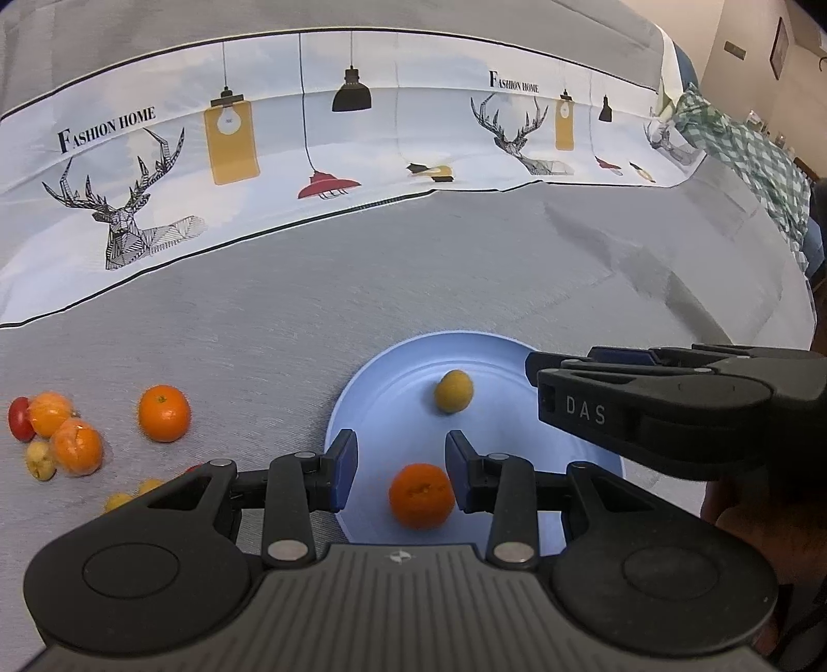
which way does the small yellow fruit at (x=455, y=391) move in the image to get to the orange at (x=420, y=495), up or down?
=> down
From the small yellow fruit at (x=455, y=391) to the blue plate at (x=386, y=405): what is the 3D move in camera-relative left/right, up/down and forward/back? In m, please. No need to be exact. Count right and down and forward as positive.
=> -0.05, 0.01, 0.01
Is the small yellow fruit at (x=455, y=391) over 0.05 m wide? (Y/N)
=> N
